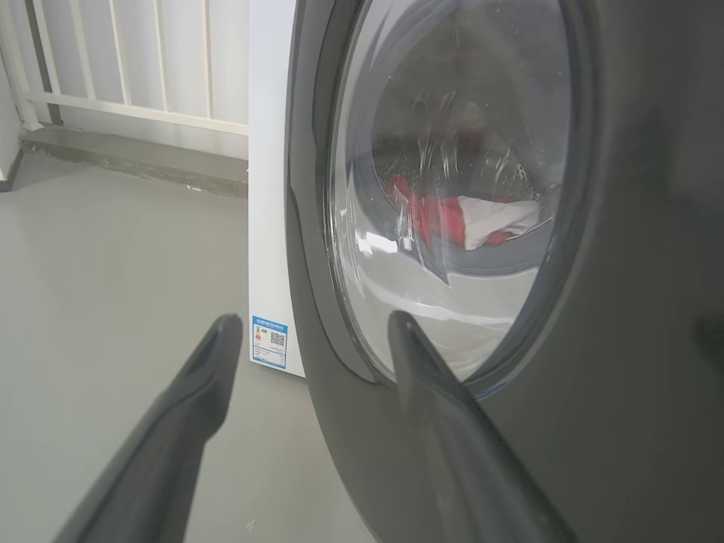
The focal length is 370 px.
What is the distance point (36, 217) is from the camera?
43.10 inches

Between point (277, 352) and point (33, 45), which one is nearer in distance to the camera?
point (277, 352)

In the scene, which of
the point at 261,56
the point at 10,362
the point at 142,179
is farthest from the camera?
the point at 142,179

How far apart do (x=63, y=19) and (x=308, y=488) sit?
1696mm

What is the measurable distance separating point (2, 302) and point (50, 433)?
457 mm

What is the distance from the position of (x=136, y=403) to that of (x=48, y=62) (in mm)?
1439

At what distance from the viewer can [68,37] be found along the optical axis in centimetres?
116.2

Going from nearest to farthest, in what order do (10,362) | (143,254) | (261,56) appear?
(261,56) → (10,362) → (143,254)

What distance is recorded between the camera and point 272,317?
2.076ft

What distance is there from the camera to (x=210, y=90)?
119.2 centimetres

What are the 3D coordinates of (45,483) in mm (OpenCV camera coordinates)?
(-468, 319, 477)

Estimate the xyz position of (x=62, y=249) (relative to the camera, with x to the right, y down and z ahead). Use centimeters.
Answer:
(-88.2, -6.4, 96.7)

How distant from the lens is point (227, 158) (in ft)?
4.557

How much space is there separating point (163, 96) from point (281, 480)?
4.326 ft

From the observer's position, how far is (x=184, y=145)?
1382mm

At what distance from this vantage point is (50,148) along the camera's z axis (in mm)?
1341

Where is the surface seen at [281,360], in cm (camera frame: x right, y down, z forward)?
(-15.2, 17.1, 68.4)

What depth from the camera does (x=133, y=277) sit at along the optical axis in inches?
35.54

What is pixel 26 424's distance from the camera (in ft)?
1.779

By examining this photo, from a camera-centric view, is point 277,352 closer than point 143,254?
Yes

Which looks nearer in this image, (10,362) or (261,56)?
(261,56)

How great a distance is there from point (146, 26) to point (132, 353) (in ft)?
3.644

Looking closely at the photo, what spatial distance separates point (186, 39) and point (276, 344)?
3.604ft
